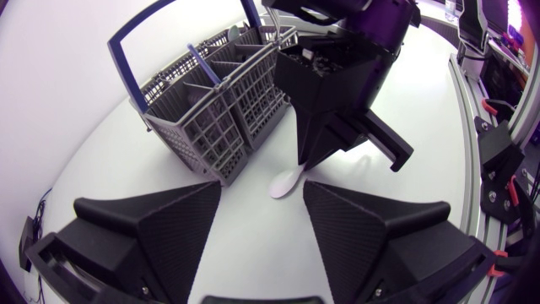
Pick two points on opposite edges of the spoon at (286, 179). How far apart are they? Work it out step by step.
Physical size ≈ 5.5 cm
Edges: (270, 196), (302, 164)
Apparent size = √((302 - 270)² + (196 - 164)²) = 45 px
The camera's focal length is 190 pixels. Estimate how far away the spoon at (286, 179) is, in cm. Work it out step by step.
Distance = focal length · physical size / apparent size = 190 · 5.5 / 45 = 23.2 cm
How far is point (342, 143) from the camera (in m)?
0.150
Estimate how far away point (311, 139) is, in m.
0.192
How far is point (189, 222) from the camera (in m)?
0.066
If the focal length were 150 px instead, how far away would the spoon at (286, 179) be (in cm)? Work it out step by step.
Distance = focal length · physical size / apparent size = 150 · 5.5 / 45 = 18.3 cm
